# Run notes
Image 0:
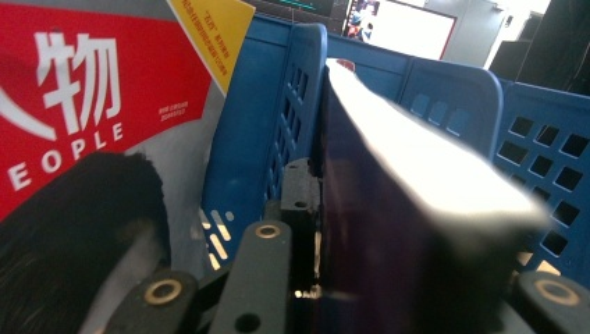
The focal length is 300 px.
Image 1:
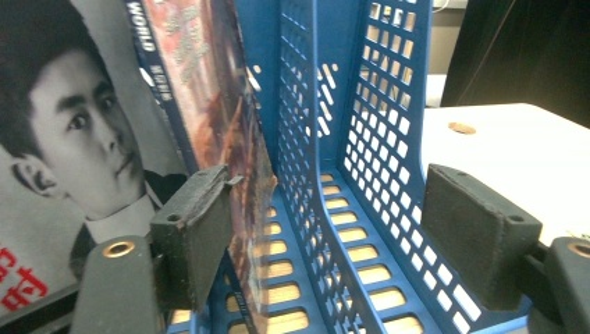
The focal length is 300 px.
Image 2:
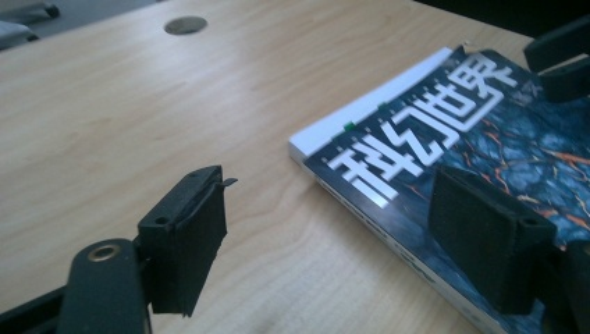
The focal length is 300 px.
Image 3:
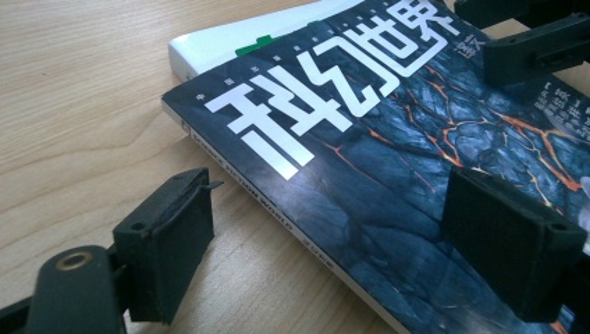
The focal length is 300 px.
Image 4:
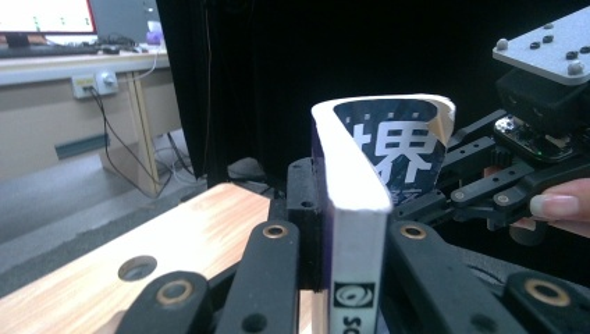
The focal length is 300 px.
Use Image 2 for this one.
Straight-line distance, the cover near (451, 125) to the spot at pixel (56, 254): 253 millimeters.
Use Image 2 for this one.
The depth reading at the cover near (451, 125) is 199 millimeters.
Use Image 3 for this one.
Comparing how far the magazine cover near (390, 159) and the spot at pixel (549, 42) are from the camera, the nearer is the magazine cover near (390, 159).
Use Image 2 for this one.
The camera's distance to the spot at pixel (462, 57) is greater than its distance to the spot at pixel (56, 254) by 73 millimeters.
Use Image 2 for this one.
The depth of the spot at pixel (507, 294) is 68 millimeters.
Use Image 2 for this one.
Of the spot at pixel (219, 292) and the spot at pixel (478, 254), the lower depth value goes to the spot at pixel (478, 254).
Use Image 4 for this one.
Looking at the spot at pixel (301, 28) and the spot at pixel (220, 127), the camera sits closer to the spot at pixel (301, 28).
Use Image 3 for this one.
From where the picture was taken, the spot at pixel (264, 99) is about 104 millimeters away.
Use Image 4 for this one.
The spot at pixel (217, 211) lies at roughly 548 millimeters from the camera.
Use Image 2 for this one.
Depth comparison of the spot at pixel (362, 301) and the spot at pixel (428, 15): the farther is the spot at pixel (428, 15).
